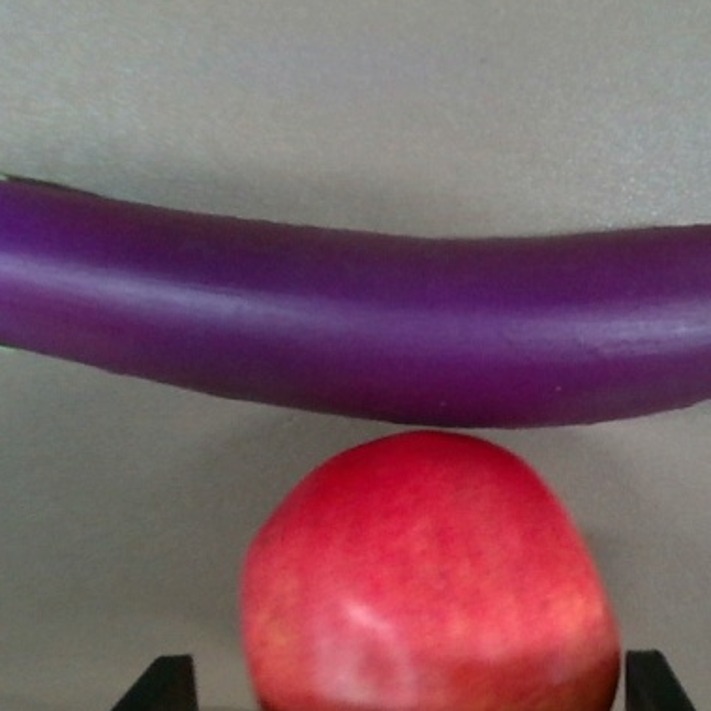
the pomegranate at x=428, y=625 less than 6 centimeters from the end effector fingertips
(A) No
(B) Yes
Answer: B
